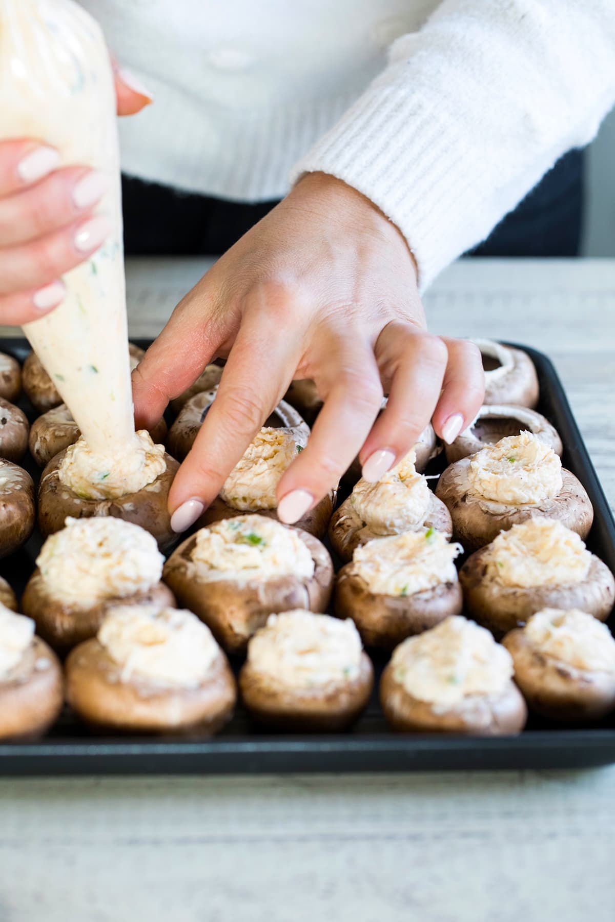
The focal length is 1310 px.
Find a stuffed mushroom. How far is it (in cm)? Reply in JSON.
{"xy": [150, 674], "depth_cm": 40.3}
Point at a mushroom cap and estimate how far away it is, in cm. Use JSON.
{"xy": [146, 697], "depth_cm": 39.8}
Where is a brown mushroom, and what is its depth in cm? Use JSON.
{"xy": [252, 582], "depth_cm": 43.9}
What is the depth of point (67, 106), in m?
0.386
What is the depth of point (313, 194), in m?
0.542
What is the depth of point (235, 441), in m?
0.473
